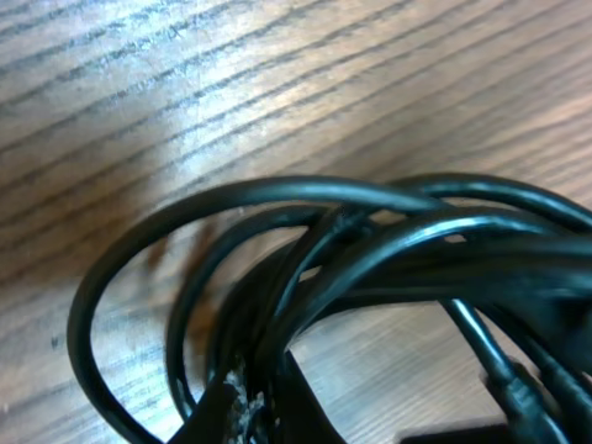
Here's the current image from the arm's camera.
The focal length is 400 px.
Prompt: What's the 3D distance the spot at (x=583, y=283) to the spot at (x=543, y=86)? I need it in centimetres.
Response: 13 centimetres

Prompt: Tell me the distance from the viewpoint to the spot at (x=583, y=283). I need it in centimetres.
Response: 7 centimetres

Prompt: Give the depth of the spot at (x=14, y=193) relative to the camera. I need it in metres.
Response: 0.09 metres

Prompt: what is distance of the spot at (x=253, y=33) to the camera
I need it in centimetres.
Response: 11 centimetres

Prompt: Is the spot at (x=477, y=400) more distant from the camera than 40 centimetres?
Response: nope

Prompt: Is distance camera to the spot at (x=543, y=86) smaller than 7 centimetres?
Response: nope

